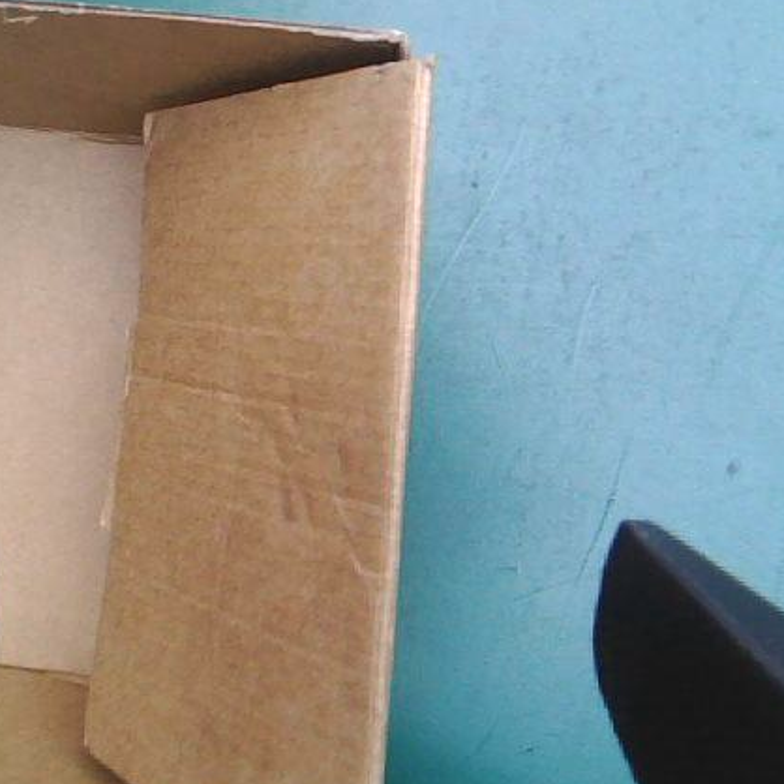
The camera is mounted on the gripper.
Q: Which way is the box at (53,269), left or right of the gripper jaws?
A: Left.
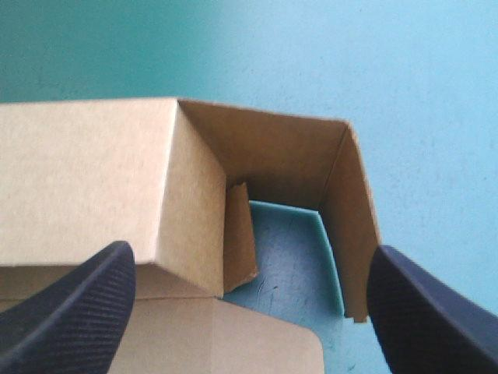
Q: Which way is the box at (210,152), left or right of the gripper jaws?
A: Left.
